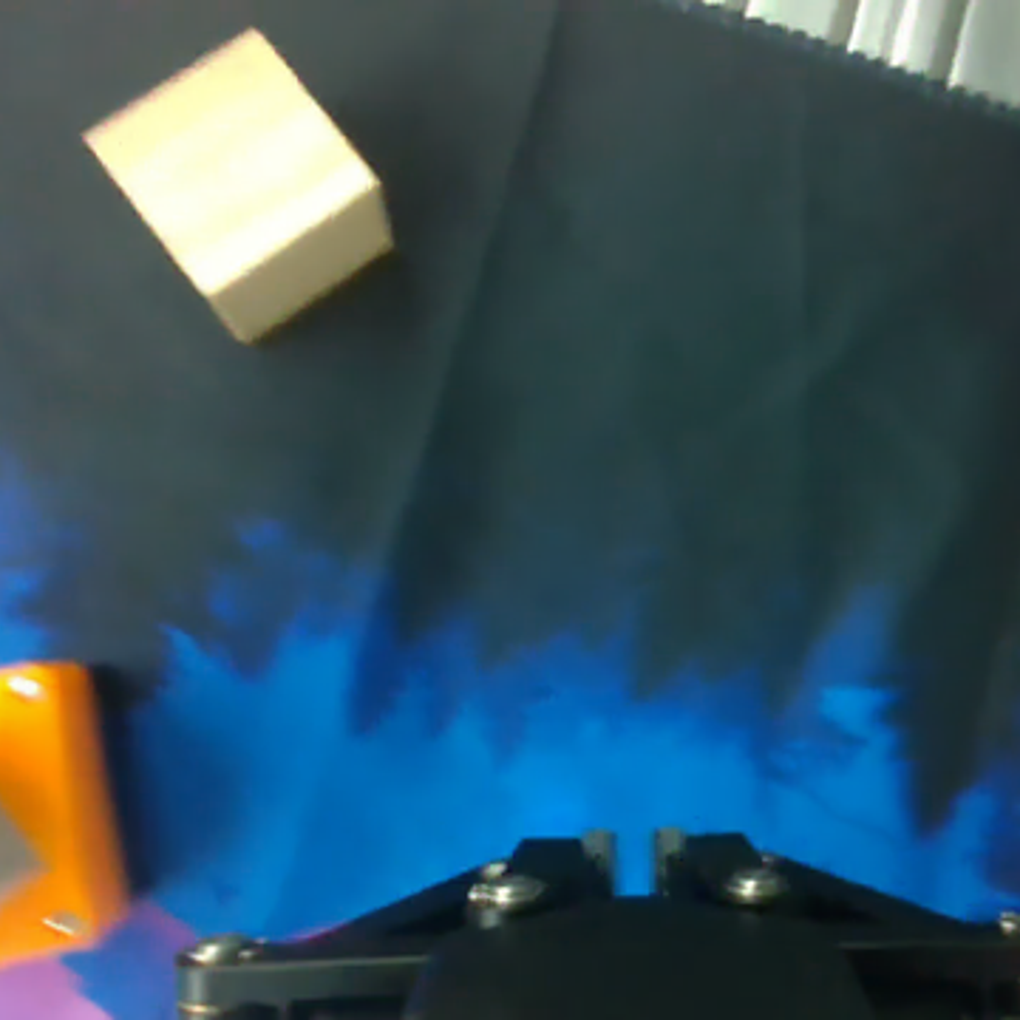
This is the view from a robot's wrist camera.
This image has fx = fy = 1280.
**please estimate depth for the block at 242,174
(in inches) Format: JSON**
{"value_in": 15.0}

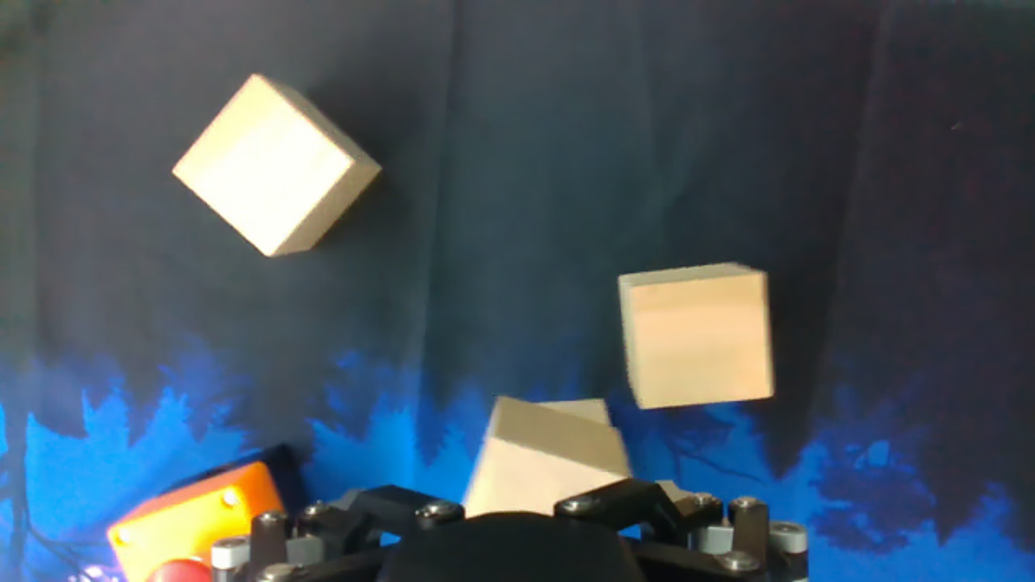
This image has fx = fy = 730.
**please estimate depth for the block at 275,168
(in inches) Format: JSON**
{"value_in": 13.3}

